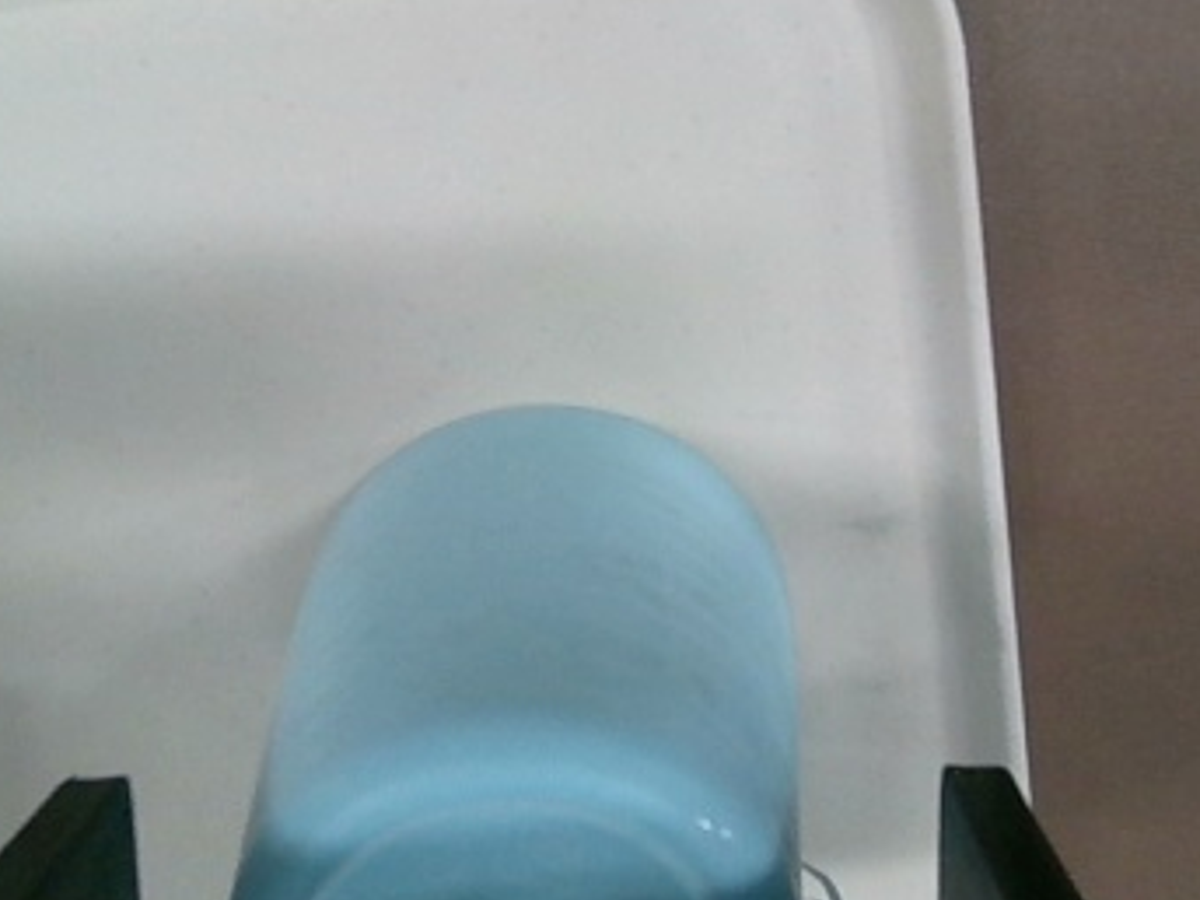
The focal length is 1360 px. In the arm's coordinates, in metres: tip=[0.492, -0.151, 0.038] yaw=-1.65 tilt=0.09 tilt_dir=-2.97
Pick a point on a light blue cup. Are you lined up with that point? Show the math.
Light blue cup: pixel (512, 779)
Where the gripper would land: (545, 798)
Gap right in the picture ≈ -0.001 m
Gap up in the picture ≈ 0.026 m
Picture right, in the arm's axes = (cos(yaw), sin(yaw)) = (cos(-1.65), sin(-1.65)) = (-0.079, -0.997)
Picture up, in the arm's axes = (-sin(yaw), cos(yaw)) = (0.997, -0.079)
Move = gap right × picture right + gap up × picture up = -0.001 × (-0.079, -0.997) + 0.026 × (0.997, -0.079) = (0.026, -0.001) m
Goal = tip + move = (0.492, -0.151) + (0.026, -0.001) = (0.518, -0.152) m
Distance to move = √(0.026² + (-0.001)²) = 0.026 m
Lined up (within 0.02 m)? 0.026 ≥ 0.02, so no
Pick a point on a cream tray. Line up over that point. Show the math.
Cream tray: pixel (201, 131)
Where the gripper would land: (545, 798)
Gap right in the picture ≈ -0.049 m
Gap up in the picture ≈ 0.078 m
Picture right, in the arm's axes = (cos(yaw), sin(yaw)) = (cos(-1.65), sin(-1.65)) = (-0.079, -0.997)
Picture up, in the arm's axes = (-sin(yaw), cos(yaw)) = (0.997, -0.079)
Move = gap right × picture right + gap up × picture up = -0.049 × (-0.079, -0.997) + 0.078 × (0.997, -0.079) = (0.082, 0.043) m
Goal = tip + move = (0.492, -0.151) + (0.082, 0.043) = (0.574, -0.108) m
Distance to move = √(0.082² + 0.043²) = 0.093 m
Lined up before the move (within 0.02 m)? 0.093 ≥ 0.02, so no
